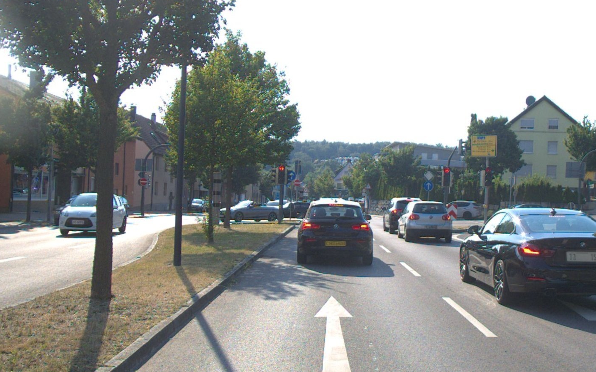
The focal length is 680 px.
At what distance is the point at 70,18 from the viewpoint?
27.2ft

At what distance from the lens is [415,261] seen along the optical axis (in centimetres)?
1702

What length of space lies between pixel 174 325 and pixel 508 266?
484cm

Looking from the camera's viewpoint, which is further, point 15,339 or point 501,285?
point 501,285

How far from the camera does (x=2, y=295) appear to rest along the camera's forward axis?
33.5ft

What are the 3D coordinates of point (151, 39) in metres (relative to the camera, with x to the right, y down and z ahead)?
(-1.76, -1.69, 8.42)

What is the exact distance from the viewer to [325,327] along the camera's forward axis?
7.95 meters

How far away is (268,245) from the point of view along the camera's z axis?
65.4 ft

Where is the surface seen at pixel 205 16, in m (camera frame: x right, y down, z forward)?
(-1.13, -1.96, 8.44)

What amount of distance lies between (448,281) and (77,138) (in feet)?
116

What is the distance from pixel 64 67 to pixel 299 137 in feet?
71.7

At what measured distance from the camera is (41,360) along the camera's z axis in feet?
19.0

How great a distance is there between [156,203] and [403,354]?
236 feet

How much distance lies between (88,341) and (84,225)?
2030 cm

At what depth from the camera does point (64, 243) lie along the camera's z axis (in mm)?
21185

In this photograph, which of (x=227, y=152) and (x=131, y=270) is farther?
(x=227, y=152)

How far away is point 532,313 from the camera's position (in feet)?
29.8

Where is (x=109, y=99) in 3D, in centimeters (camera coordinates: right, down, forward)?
(-228, -99, 848)

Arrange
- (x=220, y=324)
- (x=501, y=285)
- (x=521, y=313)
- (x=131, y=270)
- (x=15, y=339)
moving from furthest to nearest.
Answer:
(x=131, y=270) > (x=501, y=285) > (x=521, y=313) > (x=220, y=324) > (x=15, y=339)

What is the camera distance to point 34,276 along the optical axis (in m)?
12.6

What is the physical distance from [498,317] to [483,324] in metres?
0.62

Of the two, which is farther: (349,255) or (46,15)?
(349,255)

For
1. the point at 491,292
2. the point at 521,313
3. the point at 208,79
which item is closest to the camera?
the point at 521,313
